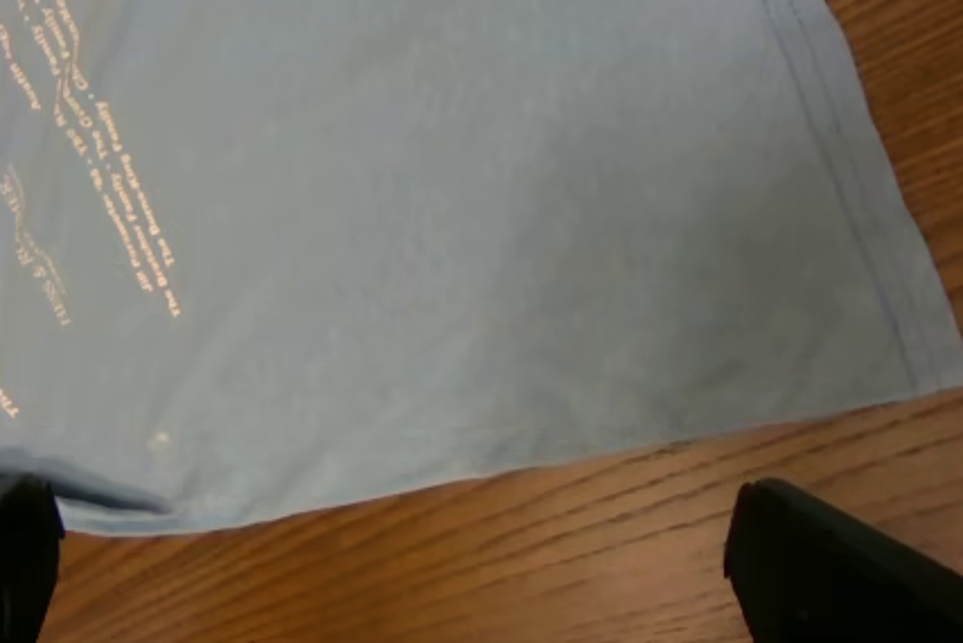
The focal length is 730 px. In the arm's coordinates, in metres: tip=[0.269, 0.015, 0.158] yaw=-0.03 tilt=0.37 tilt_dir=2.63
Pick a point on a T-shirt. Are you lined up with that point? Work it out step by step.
T-shirt: at (292, 179)
Spot straight below the gripper: (557, 232)
Offset right in the picture ≈ -0.101 m
Offset up in the picture ≈ 0.011 m
Picture right, in the arm's axes = (cos(yaw), sin(yaw)) = (cos(-0.03), sin(-0.03)) = (1.000, -0.030)
Picture up, in the arm's axes = (-sin(yaw), cos(yaw)) = (0.030, 1.000)
Move = offset right × picture right + offset up × picture up = -0.101 × (1.000, -0.030) + 0.011 × (0.030, 1.000) = (-0.101, 0.014) m
Goal = tip + move = (0.269, 0.015) + (-0.101, 0.014) = (0.168, 0.029) m
Length of the move = √((-0.101)² + 0.014²) = 0.102 m
Lined up (within 0.02 m)? 0.102 ≥ 0.02, so no
